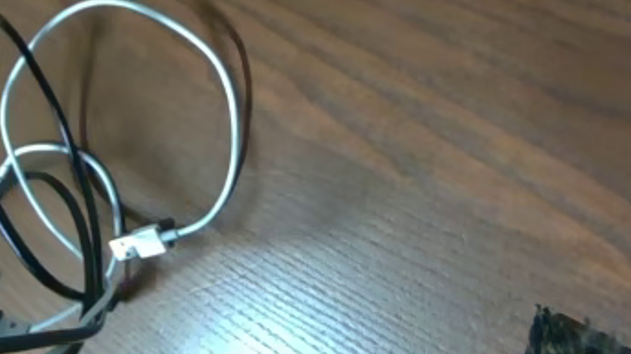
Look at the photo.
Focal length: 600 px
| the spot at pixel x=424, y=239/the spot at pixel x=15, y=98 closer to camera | the spot at pixel x=424, y=239 |
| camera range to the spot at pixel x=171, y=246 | 275 mm |
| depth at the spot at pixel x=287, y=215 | 259 mm |
